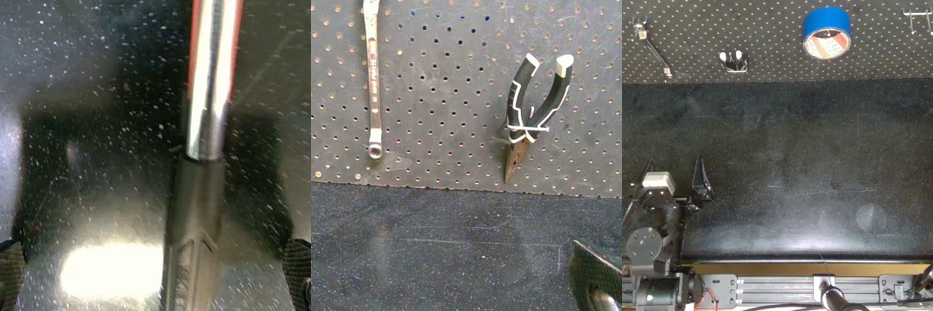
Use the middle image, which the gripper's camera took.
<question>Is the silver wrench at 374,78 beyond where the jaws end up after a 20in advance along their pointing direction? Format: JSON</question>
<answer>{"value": false}</answer>
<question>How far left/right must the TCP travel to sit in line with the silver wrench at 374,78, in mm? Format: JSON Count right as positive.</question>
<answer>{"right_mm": -63}</answer>
